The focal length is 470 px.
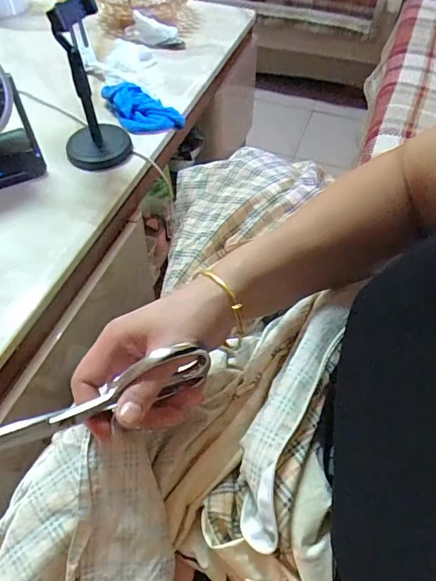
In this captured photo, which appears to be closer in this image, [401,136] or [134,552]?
[134,552]

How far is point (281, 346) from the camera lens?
0.426m

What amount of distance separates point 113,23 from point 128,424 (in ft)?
3.500

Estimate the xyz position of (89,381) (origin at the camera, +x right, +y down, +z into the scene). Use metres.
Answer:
(-0.092, 0.065, 0.340)

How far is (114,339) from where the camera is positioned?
341 millimetres

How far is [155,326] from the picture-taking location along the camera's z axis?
33.3cm

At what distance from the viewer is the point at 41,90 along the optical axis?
1.010 meters

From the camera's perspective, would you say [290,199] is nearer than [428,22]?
Yes

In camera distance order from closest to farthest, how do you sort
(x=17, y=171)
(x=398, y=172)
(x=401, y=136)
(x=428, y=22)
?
(x=398, y=172) < (x=17, y=171) < (x=401, y=136) < (x=428, y=22)

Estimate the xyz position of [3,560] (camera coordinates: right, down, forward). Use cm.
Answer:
(-15.2, 19.1, 33.2)

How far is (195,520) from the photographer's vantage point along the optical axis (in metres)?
0.362

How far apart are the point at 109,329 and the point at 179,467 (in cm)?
12.5

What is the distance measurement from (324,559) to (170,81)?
95.7cm

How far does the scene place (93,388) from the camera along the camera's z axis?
1.109 ft

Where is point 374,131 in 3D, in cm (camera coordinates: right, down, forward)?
(34.4, -34.9, 103.2)

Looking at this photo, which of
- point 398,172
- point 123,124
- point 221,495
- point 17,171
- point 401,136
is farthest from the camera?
point 401,136

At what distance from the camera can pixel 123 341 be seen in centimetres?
33.9

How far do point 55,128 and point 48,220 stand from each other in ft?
0.968

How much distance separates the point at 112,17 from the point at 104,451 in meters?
1.055

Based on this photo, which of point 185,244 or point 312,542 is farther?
point 185,244

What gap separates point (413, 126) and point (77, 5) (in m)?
0.715

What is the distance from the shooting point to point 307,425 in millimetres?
345

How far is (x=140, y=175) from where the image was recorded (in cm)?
81.9
